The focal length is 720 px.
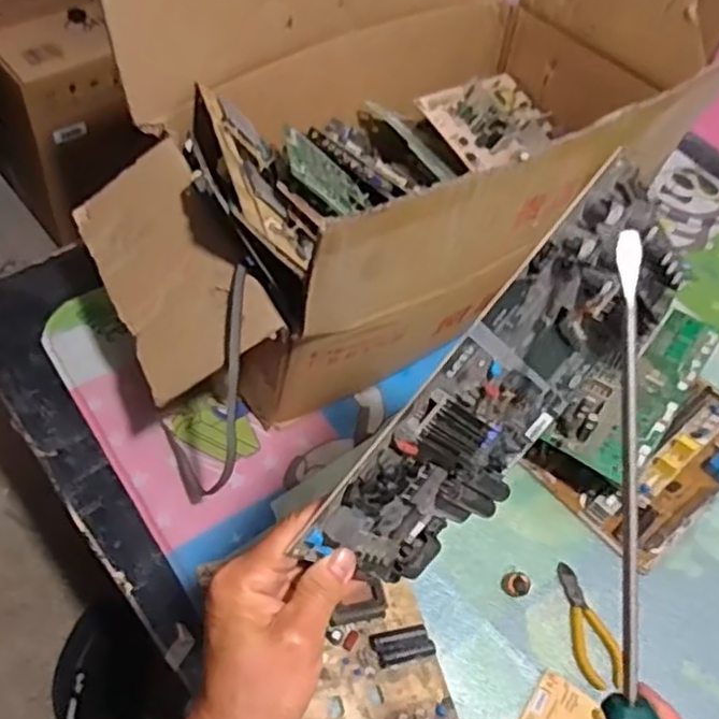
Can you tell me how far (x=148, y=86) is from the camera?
67.7 centimetres

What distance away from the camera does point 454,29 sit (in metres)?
0.910

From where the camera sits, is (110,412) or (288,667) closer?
(288,667)

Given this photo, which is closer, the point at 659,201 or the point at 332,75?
the point at 332,75

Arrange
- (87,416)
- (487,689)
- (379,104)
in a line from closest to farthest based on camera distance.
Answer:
(487,689) < (87,416) < (379,104)

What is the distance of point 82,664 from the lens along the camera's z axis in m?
0.779

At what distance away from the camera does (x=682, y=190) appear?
40.06 inches

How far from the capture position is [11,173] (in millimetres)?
1192

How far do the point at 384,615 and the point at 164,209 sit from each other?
40.8 cm

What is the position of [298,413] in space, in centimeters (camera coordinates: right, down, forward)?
(-6.4, 5.4, 71.5)

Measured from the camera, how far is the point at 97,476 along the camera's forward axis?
0.662 m

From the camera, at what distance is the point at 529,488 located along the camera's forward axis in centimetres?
73.2

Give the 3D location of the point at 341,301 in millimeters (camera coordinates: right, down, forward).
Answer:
(-16, -44, 550)

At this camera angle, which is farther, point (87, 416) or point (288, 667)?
point (87, 416)

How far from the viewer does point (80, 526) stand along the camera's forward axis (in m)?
0.640

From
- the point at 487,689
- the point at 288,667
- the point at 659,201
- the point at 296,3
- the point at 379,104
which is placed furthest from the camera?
the point at 659,201

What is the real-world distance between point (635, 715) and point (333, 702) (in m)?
0.326

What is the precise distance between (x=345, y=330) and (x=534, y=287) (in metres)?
0.250

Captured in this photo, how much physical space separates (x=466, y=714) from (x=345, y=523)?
0.322 m

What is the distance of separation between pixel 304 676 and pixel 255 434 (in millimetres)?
383

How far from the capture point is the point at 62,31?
0.983 metres

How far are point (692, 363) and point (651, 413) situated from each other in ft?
0.367

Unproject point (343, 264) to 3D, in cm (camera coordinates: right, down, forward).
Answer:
(-1.4, -6.7, 51.5)
